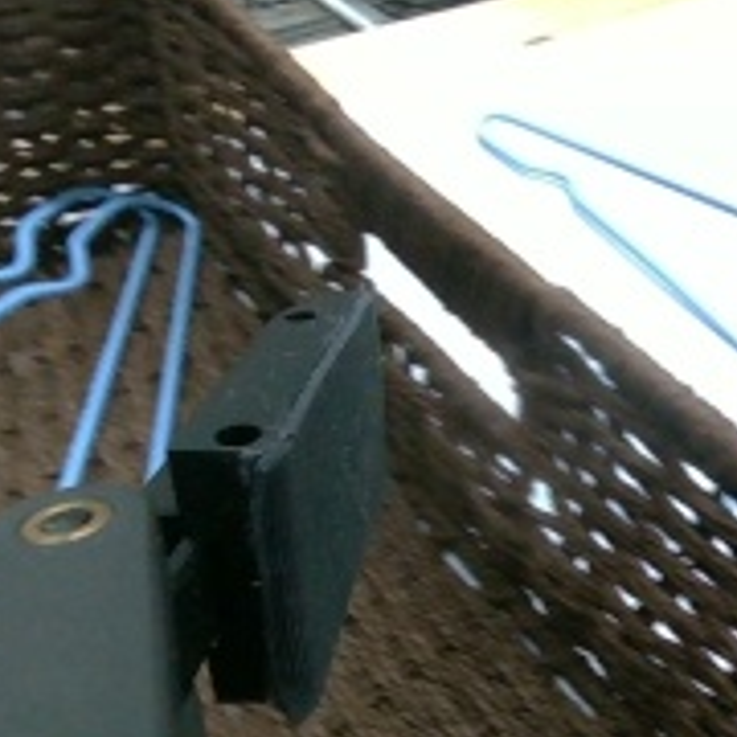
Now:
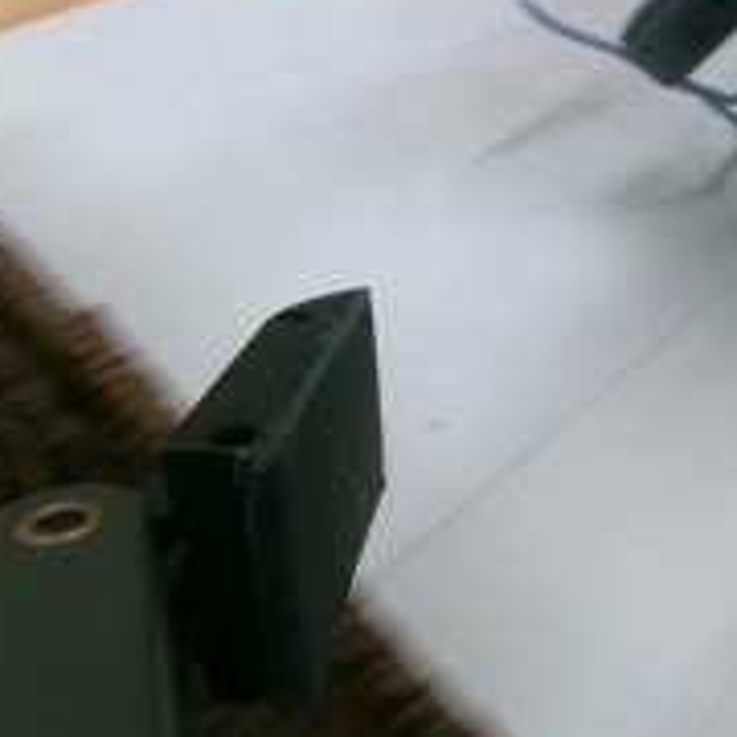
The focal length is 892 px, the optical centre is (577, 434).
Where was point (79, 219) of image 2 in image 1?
hidden
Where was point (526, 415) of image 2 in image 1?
out of view
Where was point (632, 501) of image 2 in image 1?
out of view
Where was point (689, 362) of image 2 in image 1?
out of view
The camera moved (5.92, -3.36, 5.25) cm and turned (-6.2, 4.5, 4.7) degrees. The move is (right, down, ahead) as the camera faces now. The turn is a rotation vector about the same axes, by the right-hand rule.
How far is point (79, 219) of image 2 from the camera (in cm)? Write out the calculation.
Same point in image 1: hidden, so can't triangulate
Depth by eye ≈ 31.0 cm
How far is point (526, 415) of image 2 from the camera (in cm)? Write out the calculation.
Same point in image 1: out of view, so can't triangulate
Depth by eye ≈ 28.5 cm
